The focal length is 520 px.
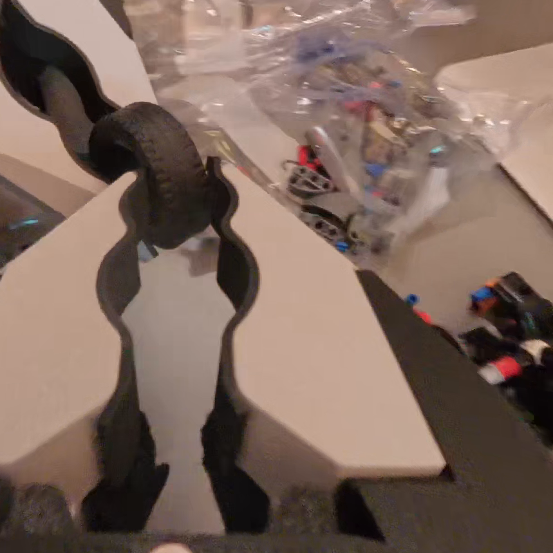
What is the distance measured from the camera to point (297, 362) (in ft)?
0.27

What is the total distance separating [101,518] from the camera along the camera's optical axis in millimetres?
203

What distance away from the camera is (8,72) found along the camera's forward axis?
0.17 metres

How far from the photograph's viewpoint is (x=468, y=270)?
295 mm

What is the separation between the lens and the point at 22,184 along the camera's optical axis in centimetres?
13.7

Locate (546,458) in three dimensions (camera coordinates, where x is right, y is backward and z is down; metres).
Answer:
(0.032, -0.075, 0.021)

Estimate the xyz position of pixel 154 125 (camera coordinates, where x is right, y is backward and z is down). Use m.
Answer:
(-0.033, -0.128, -0.040)

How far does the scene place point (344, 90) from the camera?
13.54 inches

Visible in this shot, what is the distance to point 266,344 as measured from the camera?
0.08 m

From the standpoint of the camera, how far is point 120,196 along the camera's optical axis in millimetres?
109

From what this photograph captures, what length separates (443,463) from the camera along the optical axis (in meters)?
0.07
